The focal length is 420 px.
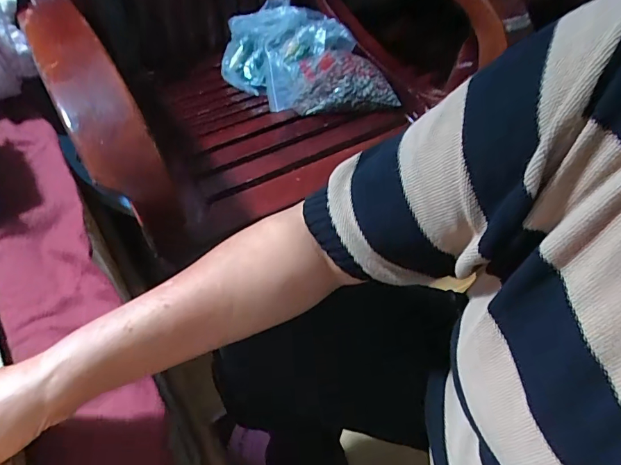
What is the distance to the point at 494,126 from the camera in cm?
24.0

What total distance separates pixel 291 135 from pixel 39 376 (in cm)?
53.6

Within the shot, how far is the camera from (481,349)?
28.2cm

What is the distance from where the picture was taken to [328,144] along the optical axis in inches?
27.90

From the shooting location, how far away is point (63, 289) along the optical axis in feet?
1.423

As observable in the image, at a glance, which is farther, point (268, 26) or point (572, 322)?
point (268, 26)

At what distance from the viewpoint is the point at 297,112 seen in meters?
0.738

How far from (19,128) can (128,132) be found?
24.2 centimetres

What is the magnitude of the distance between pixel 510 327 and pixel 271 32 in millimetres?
712

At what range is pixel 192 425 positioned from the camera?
1.545 feet

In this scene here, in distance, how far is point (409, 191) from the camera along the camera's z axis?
0.288 metres

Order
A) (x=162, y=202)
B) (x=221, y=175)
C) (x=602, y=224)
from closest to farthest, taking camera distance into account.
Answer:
(x=602, y=224) → (x=162, y=202) → (x=221, y=175)

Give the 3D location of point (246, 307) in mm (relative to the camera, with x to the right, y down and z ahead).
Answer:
(-50, 59, 332)

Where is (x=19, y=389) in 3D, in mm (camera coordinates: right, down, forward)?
(-187, 101, 273)

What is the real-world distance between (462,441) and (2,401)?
0.342m

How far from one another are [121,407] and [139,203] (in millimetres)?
210

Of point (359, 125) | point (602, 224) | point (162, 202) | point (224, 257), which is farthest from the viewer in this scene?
point (359, 125)

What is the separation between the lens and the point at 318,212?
34.6 cm

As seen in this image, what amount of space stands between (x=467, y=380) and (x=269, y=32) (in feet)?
2.336

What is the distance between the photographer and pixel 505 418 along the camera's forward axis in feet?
0.882

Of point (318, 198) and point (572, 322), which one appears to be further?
point (318, 198)

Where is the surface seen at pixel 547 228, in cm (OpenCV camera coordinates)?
(13.2, -0.2, 23.7)

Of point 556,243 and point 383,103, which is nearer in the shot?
point 556,243
